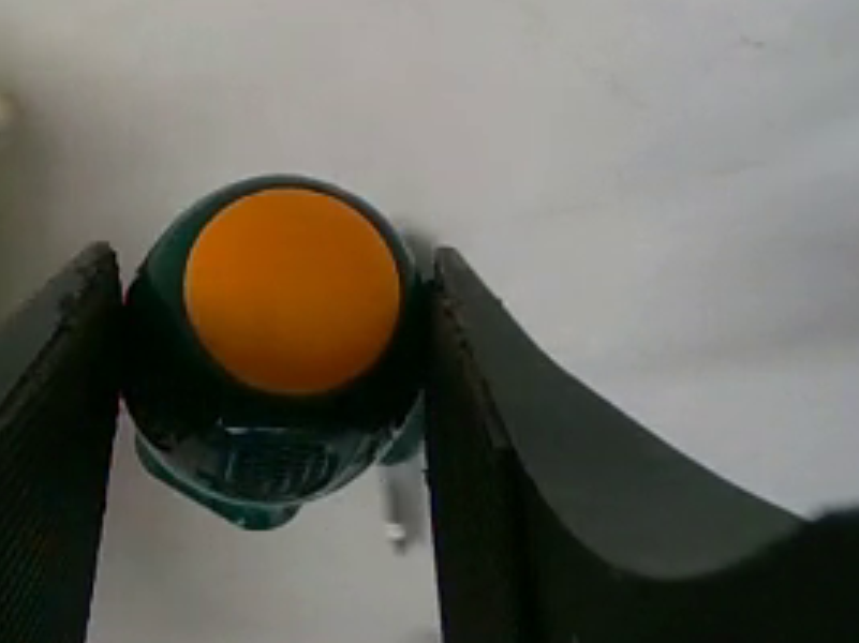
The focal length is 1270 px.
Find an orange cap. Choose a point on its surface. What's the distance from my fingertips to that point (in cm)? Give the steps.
Where the fingertips would meet: pixel (275, 278), depth ≈ 14.9 cm
Orange cap: pixel (281, 316), depth ≈ 12.7 cm
Forward = object depth − fingertip depth = 12.7 − 14.9 = -2.2 cm
Right of the fingertips ≈ 0.2 cm
Down from the fingertips ≈ 0.1 cm
Distance = √(forward² + right² + down²) = √((-2.2)² + 0.2² + 0.1²) = 2.2 cm
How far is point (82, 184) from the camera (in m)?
0.436
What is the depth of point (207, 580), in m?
0.446
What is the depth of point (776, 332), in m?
0.291
